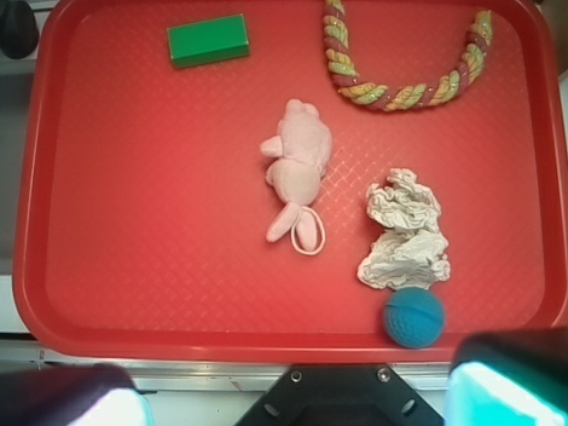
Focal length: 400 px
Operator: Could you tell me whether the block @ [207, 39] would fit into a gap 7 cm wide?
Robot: yes
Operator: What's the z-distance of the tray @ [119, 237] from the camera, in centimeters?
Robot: around 29.1 cm
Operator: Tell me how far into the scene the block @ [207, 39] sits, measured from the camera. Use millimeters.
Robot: around 301 mm
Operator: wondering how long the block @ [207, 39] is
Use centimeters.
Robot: around 6.0 cm
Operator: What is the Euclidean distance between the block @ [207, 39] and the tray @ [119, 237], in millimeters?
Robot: around 164 mm
